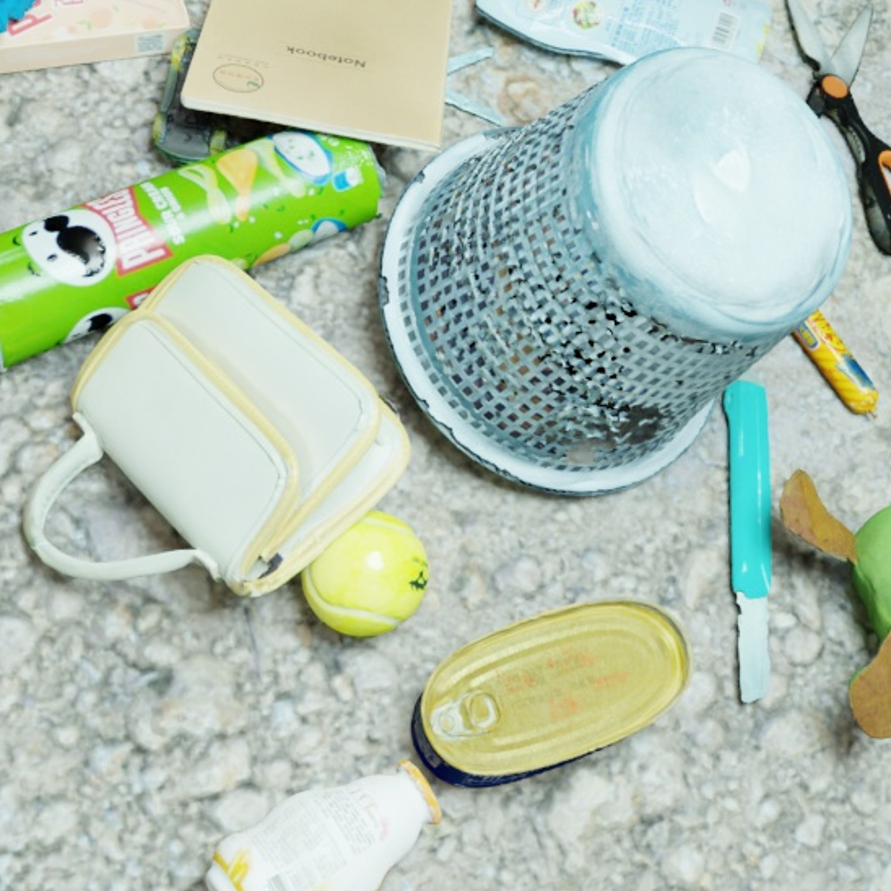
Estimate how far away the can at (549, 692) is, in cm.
77.4
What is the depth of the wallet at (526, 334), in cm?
88.9
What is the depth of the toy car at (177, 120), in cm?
89.0
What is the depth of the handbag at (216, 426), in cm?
75.6
